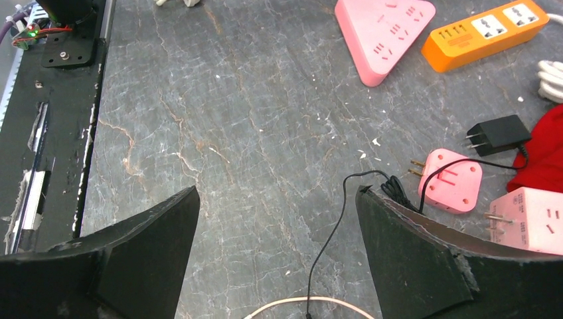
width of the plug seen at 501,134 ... 3.6 centimeters
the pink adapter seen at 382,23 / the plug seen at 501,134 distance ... 19.7 centimeters
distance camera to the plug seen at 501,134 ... 32.0 centimeters
